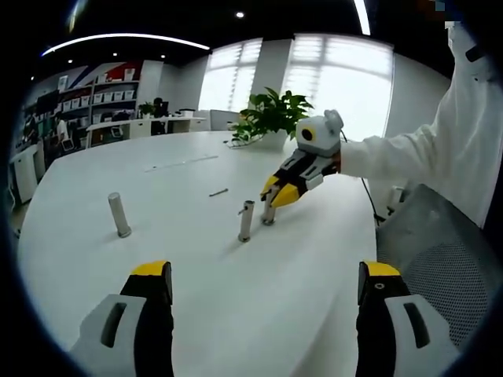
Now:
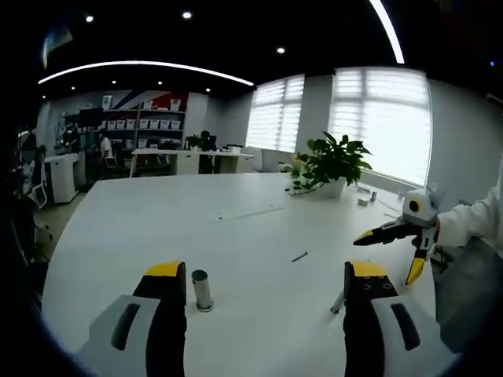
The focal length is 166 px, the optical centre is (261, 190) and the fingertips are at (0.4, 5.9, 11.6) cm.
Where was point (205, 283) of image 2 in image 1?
[118, 202]
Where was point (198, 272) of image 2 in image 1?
[113, 194]
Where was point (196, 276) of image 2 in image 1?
[111, 196]
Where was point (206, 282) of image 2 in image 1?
[119, 201]
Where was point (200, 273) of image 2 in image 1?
[115, 194]
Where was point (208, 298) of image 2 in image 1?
[124, 222]
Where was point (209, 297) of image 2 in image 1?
[125, 220]
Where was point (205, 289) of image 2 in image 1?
[119, 209]
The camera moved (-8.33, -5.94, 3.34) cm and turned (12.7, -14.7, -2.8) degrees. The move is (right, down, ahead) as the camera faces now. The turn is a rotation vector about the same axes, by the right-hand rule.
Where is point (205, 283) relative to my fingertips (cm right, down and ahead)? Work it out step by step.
In image 1: (118, 202)
Lens distortion: too large to triangulate
Estimated depth ~ 16.3 cm
Right of the camera ~ -6.6 cm
Down from the camera ~ 10.9 cm
Offset = (right, down, depth) - fingertips = (-6.6, 10.9, 16.3) - (0.4, 5.9, 11.6) = (-7.0, 5.0, 4.7) cm
Between the fingers? no
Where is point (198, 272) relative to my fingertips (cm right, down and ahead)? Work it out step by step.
In image 1: (113, 194)
Lens distortion: too large to triangulate
Estimated depth ~ 16.7 cm
Right of the camera ~ -7.4 cm
Down from the camera ~ 9.7 cm
Offset = (right, down, depth) - fingertips = (-7.4, 9.7, 16.7) - (0.4, 5.9, 11.6) = (-7.8, 3.8, 5.1) cm
Between the fingers? no
